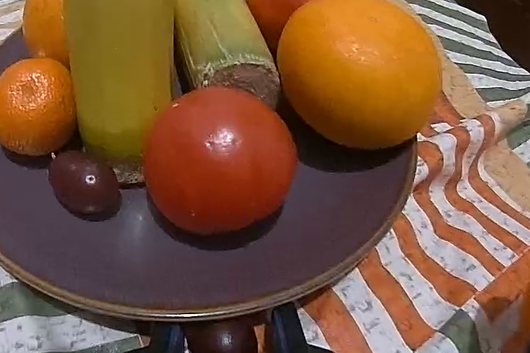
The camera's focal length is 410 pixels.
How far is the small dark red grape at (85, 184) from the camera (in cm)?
13.7
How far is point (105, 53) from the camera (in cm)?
11.6
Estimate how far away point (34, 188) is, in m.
0.135
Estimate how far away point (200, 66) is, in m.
0.144
